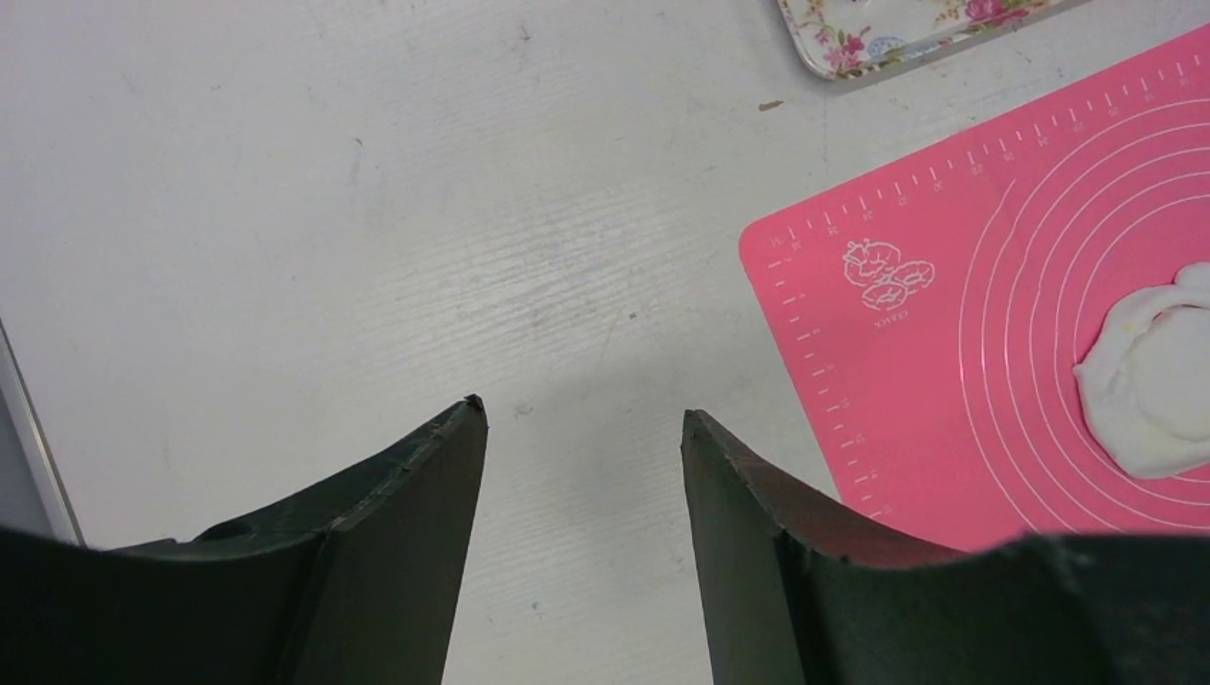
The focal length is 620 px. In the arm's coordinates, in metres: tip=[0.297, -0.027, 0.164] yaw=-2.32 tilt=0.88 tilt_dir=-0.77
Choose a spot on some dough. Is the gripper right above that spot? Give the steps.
Dough: at (1145, 370)
Going straight down, the gripper lands at: (584, 382)
Offset right in the picture ~ 0.278 m
Offset up in the picture ~ 0.009 m
Picture right, in the arm's axes = (cos(yaw), sin(yaw)) = (cos(-2.32), sin(-2.32)) = (-0.681, -0.732)
Picture up, in the arm's axes = (-sin(yaw), cos(yaw)) = (0.732, -0.681)
Move = offset right * picture right + offset up * picture up = 0.278 * (-0.681, -0.732) + 0.009 * (0.732, -0.681) = (-0.183, -0.210) m
Target = tip + move = (0.297, -0.027) + (-0.183, -0.210) = (0.114, -0.237) m
Distance to move = sqrt((-0.183)**2 + (-0.210)**2) = 0.279 m
Lined up (within 0.02 m)? 0.279 >= 0.02, so no
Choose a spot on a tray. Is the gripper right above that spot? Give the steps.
Tray: at (859, 36)
Going straight down, the gripper lands at: (584, 382)
Offset right in the picture ~ 0.133 m
Offset up in the picture ~ 0.171 m
Picture right, in the arm's axes = (cos(yaw), sin(yaw)) = (cos(-2.32), sin(-2.32)) = (-0.681, -0.732)
Picture up, in the arm's axes = (-sin(yaw), cos(yaw)) = (0.732, -0.681)
Move = offset right * picture right + offset up * picture up = 0.133 * (-0.681, -0.732) + 0.171 * (0.732, -0.681) = (0.035, -0.214) m
Target = tip + move = (0.297, -0.027) + (0.035, -0.214) = (0.332, -0.241) m
Distance to move = sqrt(0.035**2 + (-0.214)**2) = 0.217 m
Lined up (within 0.02 m)? 0.217 >= 0.02, so no
